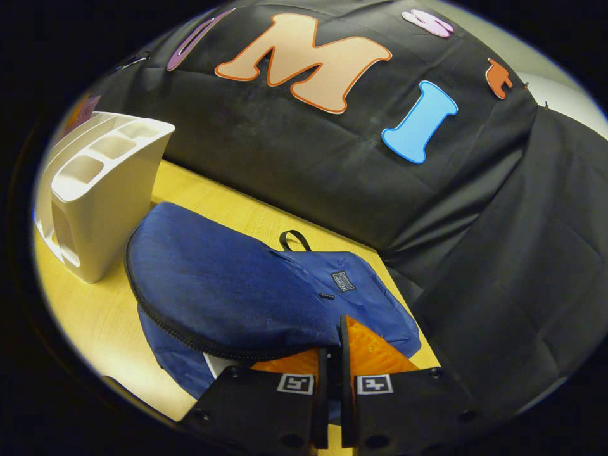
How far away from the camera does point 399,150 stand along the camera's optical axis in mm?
494

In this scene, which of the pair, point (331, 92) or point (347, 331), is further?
point (331, 92)

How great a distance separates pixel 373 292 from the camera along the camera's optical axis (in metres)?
0.33

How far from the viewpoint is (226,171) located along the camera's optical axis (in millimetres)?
536

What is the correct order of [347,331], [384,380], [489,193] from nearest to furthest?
[384,380] → [347,331] → [489,193]

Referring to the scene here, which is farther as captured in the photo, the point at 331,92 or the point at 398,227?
the point at 398,227

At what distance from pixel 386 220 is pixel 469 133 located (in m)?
0.49

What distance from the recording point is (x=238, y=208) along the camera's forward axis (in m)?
0.51

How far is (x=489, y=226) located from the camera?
0.62 metres

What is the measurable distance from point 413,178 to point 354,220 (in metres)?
0.24

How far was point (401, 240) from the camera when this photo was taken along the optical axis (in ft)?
2.19

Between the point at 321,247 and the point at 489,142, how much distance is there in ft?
2.62

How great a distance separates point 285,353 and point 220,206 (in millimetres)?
461

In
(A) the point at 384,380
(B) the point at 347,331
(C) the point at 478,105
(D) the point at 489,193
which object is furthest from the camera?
(D) the point at 489,193

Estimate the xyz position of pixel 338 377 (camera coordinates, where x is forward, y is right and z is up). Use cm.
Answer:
(6.7, 1.2, -7.7)

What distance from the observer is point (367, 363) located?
7.5cm

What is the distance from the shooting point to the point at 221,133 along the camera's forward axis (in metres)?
0.47

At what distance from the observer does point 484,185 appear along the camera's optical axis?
1.890 feet

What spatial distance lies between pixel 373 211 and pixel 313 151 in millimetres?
284

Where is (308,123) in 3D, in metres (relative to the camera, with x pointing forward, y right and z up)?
(0.459, -0.001, 0.304)

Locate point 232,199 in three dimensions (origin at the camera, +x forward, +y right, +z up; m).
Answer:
(0.533, -0.200, 0.088)

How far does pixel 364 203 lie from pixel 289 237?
0.26 m

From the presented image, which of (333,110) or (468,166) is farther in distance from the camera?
(468,166)
